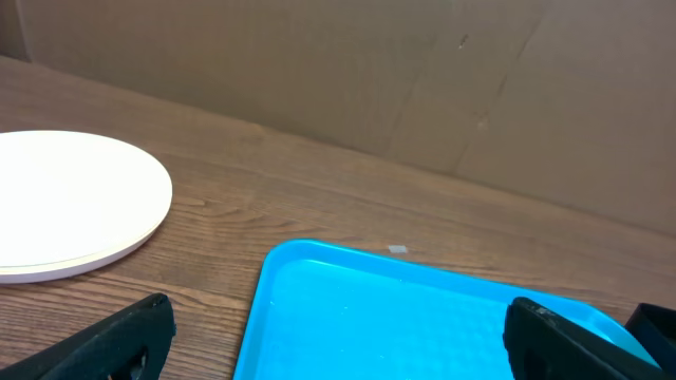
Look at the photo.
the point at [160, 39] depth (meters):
0.526
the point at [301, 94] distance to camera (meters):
0.574
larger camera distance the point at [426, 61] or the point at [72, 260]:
point at [426, 61]
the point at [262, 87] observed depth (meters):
0.567
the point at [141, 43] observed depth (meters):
0.531
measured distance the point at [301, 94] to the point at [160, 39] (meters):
0.231
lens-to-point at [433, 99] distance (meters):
0.581
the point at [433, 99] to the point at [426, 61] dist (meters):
0.067
